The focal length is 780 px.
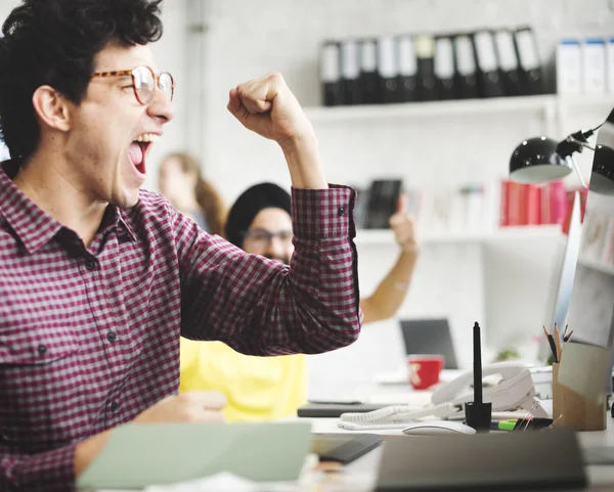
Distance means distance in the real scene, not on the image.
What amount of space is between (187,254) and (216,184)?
2922 millimetres

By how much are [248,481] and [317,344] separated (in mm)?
544

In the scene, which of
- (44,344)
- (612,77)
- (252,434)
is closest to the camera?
(252,434)

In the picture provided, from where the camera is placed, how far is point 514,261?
154 inches

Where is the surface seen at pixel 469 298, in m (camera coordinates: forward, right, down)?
(3.87, 0.80, 0.26)

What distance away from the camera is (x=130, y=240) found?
4.13ft

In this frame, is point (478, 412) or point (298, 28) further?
point (298, 28)

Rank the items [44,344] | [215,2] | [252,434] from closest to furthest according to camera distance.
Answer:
[252,434]
[44,344]
[215,2]

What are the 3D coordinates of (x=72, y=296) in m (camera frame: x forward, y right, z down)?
(1.11, -0.34, 0.07)

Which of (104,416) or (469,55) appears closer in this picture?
(104,416)

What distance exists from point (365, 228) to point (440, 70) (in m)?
0.85

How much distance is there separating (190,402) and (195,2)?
3.87 meters

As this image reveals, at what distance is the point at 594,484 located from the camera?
713 millimetres

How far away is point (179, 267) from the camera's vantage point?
132 cm

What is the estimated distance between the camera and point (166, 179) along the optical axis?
380 centimetres

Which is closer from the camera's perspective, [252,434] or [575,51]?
[252,434]

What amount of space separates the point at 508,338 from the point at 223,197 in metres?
1.64

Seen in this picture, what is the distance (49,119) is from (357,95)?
286 centimetres

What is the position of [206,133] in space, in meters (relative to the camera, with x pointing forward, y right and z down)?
(4.28, -0.55, -0.62)

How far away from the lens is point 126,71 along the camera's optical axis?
120cm

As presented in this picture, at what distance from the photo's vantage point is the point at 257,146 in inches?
165

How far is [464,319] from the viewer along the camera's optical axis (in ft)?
12.7

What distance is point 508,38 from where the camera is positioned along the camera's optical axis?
12.2 ft
